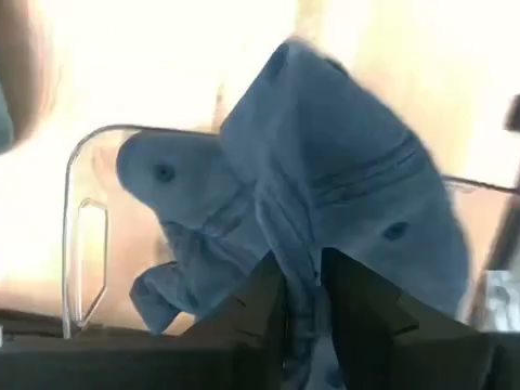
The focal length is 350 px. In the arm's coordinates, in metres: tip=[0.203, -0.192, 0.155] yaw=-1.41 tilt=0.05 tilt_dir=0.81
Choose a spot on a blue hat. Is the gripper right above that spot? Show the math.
Blue hat: pixel (328, 206)
Spot straight below the gripper: (298, 259)
Error right in the image ~ 0.011 m
Error up in the image ~ 0.012 m
Image right, in the arm's axes = (cos(yaw), sin(yaw)) = (cos(-1.41), sin(-1.41)) = (0.160, -0.987)
Image up, in the arm's axes = (-sin(yaw), cos(yaw)) = (0.987, 0.160)
Move = error right * image right + error up * image up = 0.011 * (0.160, -0.987) + 0.012 * (0.987, 0.160) = (0.014, -0.009) m
Goal = tip + move = (0.203, -0.192) + (0.014, -0.009) = (0.217, -0.201) m
Length of the move = sqrt(0.014**2 + (-0.009)**2) = 0.017 m
Lined up (within 0.02 m)? 0.017 < 0.02, so yes
